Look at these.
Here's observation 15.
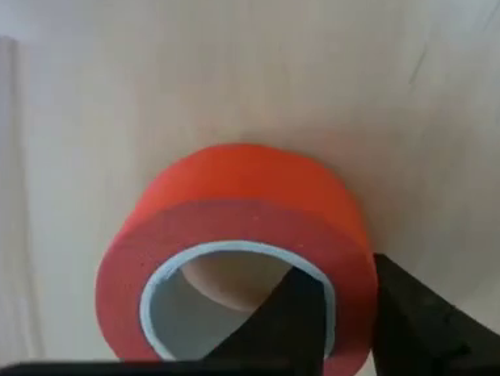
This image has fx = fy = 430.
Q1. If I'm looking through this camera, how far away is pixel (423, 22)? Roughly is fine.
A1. That's 8 centimetres.

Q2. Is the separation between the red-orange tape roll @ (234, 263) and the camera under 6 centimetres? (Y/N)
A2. N.

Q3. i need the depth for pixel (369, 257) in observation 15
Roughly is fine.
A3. The camera is 8 centimetres from pixel (369, 257) in observation 15.

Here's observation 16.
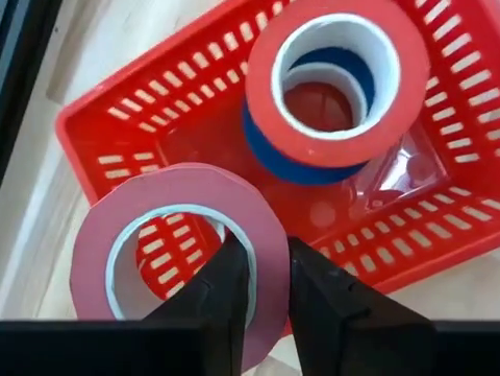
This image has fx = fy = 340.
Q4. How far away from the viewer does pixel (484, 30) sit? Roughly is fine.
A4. It's 11 centimetres away.

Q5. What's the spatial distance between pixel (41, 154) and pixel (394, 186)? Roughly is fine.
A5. Looks like 20 centimetres.

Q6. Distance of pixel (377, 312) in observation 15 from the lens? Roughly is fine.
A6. Roughly 8 centimetres from the viewpoint.

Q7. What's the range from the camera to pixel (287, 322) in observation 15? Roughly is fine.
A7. I'd estimate 7 centimetres.

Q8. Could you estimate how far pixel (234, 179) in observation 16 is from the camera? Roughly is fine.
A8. I'd estimate 9 centimetres.

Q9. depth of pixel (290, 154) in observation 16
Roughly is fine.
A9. Its depth is about 12 centimetres.

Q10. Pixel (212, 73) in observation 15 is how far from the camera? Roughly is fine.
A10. Pixel (212, 73) in observation 15 sits about 9 centimetres away.

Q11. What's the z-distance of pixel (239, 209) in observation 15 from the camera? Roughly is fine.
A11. Roughly 8 centimetres.

